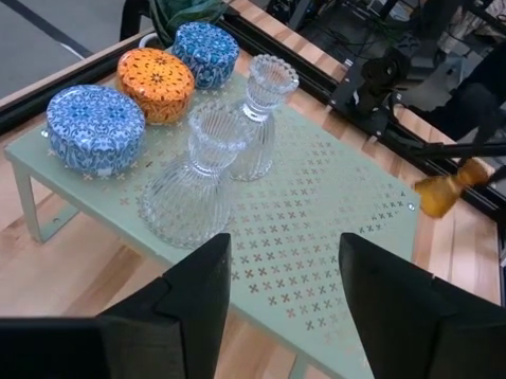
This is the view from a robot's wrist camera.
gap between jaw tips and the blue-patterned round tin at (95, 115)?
18.3 centimetres
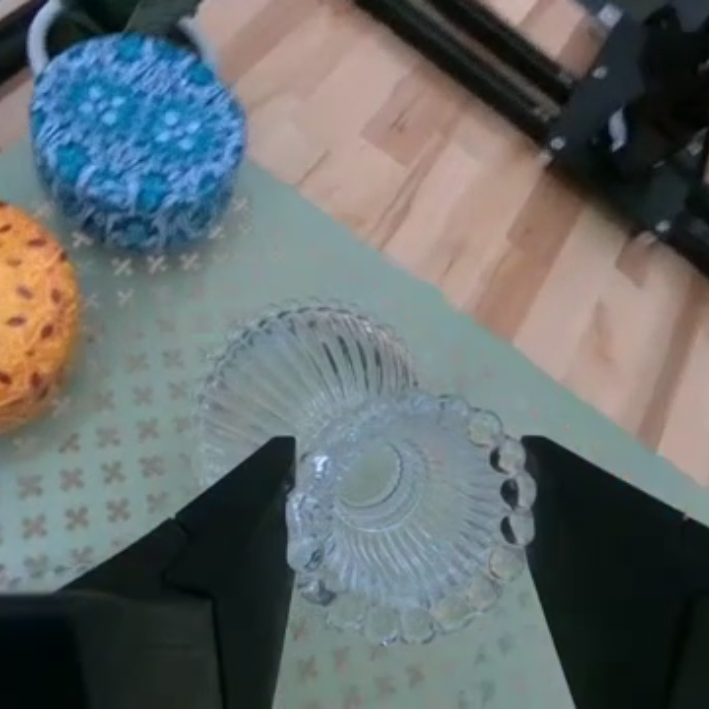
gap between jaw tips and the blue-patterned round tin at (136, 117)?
14.7 centimetres
